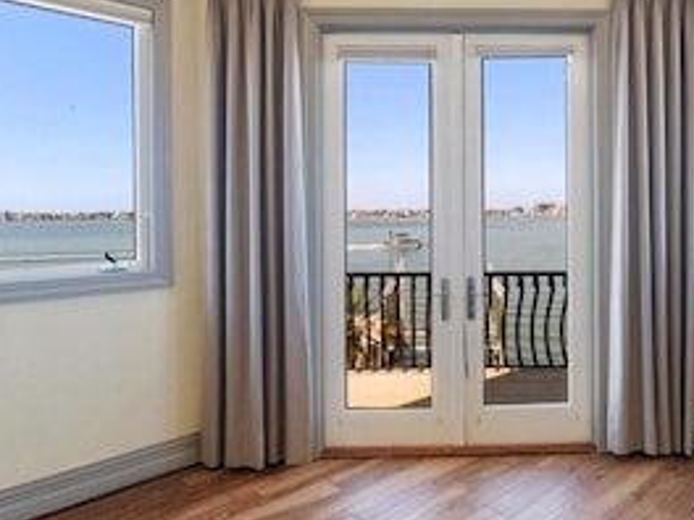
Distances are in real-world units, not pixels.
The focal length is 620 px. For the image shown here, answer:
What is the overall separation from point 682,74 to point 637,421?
1.75 m

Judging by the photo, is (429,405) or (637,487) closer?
(637,487)

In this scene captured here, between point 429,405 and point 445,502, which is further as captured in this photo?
point 429,405

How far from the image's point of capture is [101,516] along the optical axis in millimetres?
2876

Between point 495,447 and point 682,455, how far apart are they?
0.93 m

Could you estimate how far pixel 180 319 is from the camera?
322 cm

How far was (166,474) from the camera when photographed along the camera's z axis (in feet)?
10.6

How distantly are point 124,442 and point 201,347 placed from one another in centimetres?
52

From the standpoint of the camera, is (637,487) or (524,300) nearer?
(637,487)

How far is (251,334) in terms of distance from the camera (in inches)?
122

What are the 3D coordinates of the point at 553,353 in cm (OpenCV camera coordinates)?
(114, 49, 327)

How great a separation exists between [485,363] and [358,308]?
72 centimetres

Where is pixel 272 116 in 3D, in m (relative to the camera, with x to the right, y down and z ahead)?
(-0.33, -0.71, 3.04)

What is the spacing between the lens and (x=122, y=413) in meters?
3.09

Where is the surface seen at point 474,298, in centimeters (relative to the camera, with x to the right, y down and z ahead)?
(69, 19, 317)

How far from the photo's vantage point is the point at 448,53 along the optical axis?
303 centimetres

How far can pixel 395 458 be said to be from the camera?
3216 mm

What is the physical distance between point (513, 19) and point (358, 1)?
0.78 metres

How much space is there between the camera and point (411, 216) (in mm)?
3181

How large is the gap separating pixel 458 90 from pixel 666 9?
1117 millimetres

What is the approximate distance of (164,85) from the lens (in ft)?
10.0
